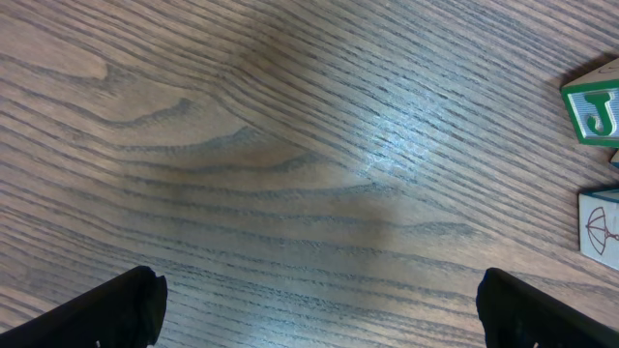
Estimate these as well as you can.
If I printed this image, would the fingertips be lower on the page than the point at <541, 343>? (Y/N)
N.
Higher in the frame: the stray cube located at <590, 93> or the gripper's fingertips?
The stray cube located at <590, 93> is higher in the frame.
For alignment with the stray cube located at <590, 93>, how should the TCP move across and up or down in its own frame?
Move the gripper 11.4 cm right and 4.6 cm up.
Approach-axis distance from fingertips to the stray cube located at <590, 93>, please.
Looks like 5.8 cm.
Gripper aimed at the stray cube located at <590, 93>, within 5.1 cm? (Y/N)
N
